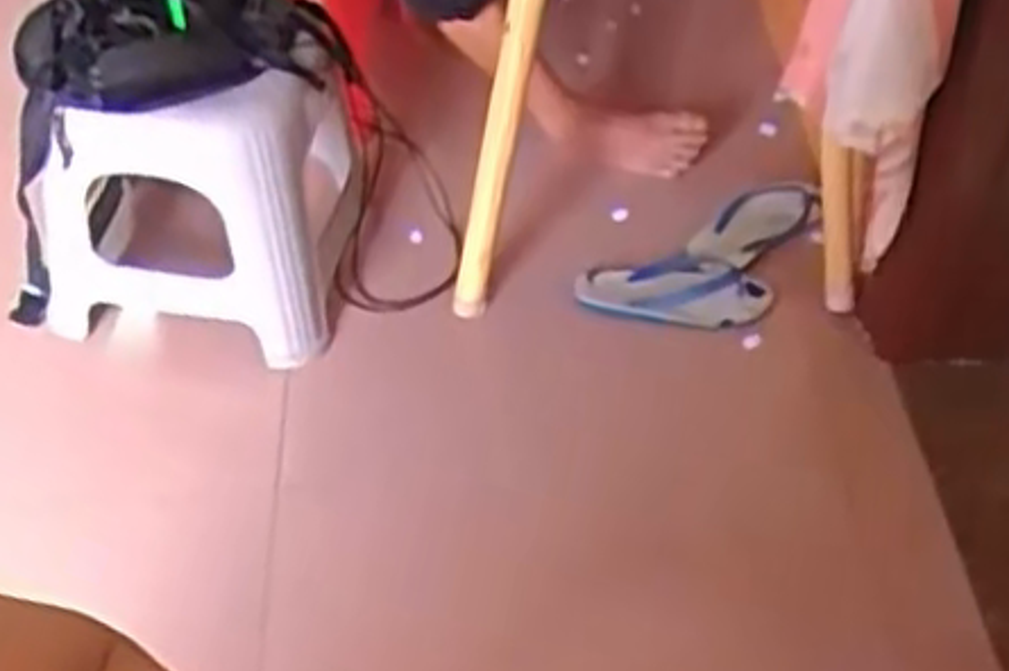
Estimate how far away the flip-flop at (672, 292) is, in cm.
159.6
